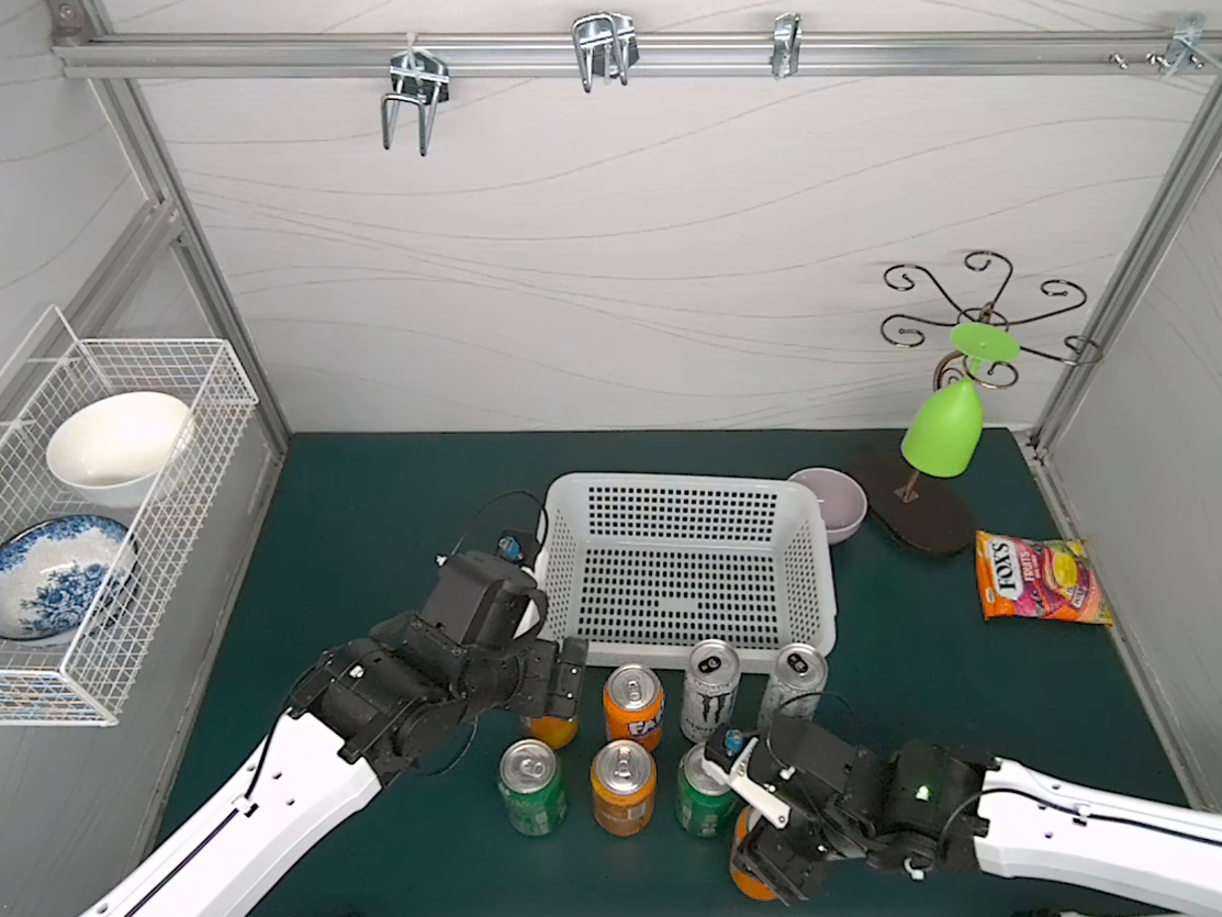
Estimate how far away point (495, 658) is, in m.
0.569
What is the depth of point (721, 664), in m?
0.831
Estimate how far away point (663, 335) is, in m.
1.153
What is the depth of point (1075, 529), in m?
1.206
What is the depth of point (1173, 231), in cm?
99.4
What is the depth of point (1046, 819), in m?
0.512
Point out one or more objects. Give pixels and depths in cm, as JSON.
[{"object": "orange soda can back", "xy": [625, 771], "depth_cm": 78.9}, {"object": "green lamp with dark base", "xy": [931, 512], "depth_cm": 114.0}, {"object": "Fox's candy bag", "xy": [1018, 578], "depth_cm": 104.6}, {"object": "purple bowl", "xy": [843, 499], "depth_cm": 112.1}]
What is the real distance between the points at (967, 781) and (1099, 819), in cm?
7.9
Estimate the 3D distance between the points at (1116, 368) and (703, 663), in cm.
76.9
